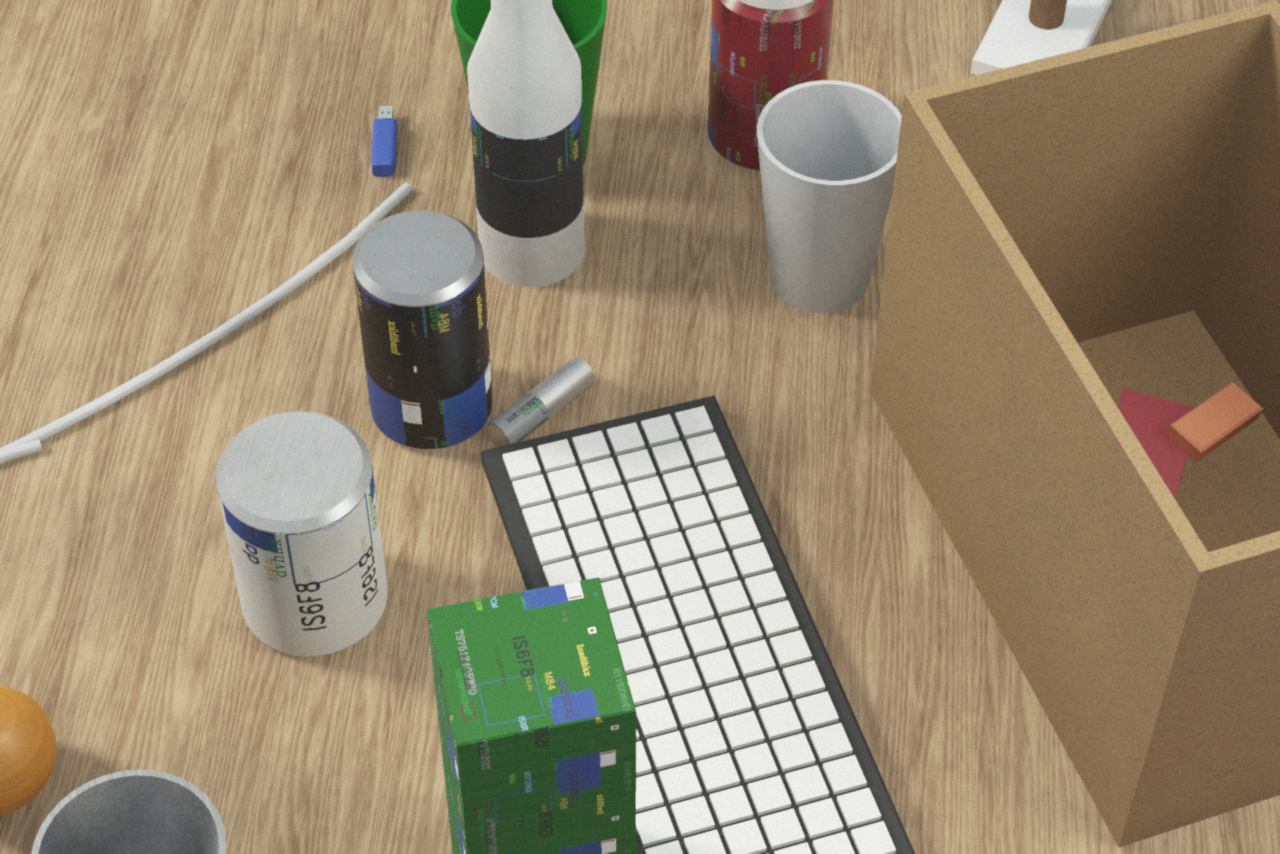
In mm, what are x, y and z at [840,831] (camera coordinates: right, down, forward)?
(94, 189, 1182)

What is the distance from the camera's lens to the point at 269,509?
1181mm

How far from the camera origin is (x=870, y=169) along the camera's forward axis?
1388mm

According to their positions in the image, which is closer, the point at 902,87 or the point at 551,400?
the point at 551,400

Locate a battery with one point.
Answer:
[541,403]

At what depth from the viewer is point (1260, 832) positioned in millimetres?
1198

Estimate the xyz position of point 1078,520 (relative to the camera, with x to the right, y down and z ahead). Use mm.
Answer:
(197, 42, 1133)

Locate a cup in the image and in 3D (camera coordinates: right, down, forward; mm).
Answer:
(825, 215), at (98, -112, 1336)

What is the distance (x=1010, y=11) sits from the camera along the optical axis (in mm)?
1548

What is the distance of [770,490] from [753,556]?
59 mm

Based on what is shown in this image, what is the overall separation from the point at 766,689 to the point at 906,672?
0.250 feet

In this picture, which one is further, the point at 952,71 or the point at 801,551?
the point at 952,71

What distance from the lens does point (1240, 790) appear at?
119.2cm

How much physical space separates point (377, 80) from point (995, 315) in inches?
20.14

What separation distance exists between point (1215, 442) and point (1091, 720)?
0.591 ft

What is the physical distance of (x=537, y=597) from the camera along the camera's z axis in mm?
1026

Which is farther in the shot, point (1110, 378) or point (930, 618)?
point (1110, 378)

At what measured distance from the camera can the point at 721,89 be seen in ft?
4.730

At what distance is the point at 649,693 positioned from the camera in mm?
1227
